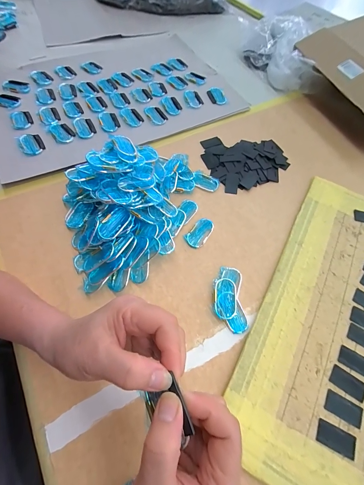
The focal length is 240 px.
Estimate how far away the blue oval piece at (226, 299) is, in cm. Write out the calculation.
Endpoints: (225, 278), (225, 320)
Actual size ≈ 6.2 cm
Apparent size = 320 − 278 = 42 px
Distance = focal length × actual size / apparent size = 240 × 6.2 / 42 = 35.4 cm
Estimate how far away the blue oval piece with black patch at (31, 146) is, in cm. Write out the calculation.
Endpoints: (18, 145), (44, 145)
Actual size ≈ 5.1 cm
Apparent size = 44 − 18 = 26 px
Distance = focal length × actual size / apparent size = 240 × 5.1 / 26 = 47.1 cm
